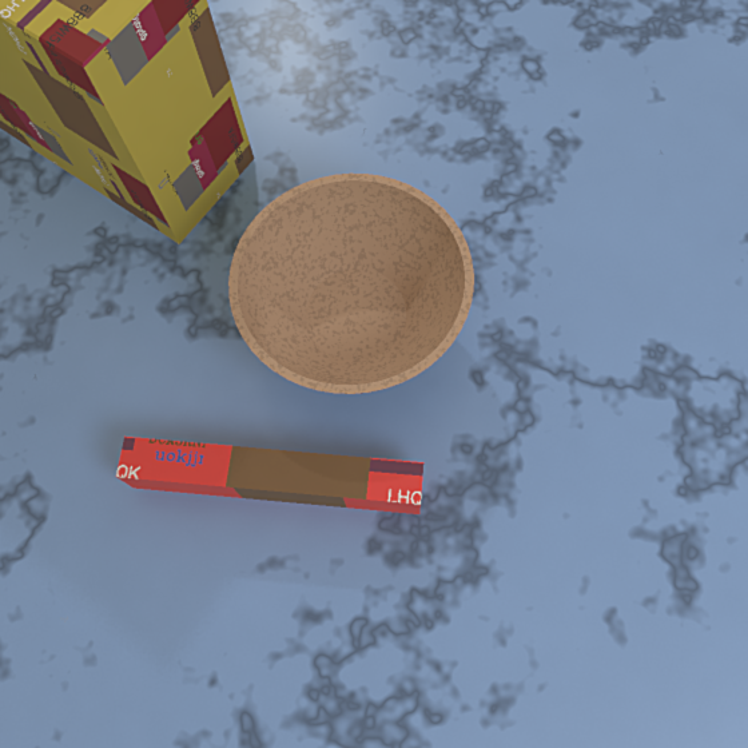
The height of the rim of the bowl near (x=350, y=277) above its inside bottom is 0.029 m.
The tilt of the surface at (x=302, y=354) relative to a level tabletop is 51 degrees.
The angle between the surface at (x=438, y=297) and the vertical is 37 degrees.
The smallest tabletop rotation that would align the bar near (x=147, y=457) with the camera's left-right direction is 6 degrees.
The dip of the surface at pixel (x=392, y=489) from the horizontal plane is 0 degrees.
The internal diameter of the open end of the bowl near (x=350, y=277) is 0.078 m.
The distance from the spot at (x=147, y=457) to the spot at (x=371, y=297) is 0.101 m.
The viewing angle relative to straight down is 20 degrees.
